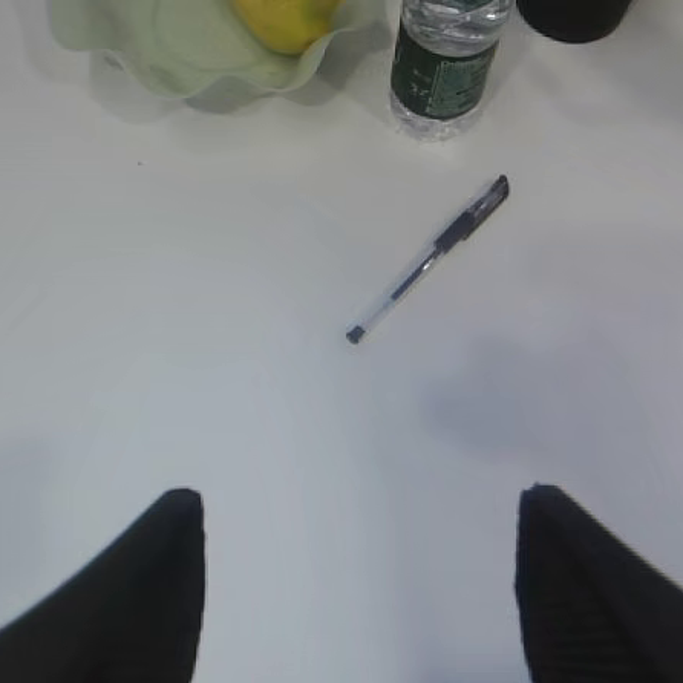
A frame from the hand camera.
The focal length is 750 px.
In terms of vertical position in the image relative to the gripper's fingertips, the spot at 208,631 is further down.
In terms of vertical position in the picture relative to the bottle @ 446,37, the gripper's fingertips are further down.
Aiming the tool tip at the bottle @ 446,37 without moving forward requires 50 mm right and 80 mm up.
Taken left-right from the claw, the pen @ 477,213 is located 77 mm right.
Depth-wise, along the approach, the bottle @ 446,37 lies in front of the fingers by 346 mm.
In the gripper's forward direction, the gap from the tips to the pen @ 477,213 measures 370 mm.
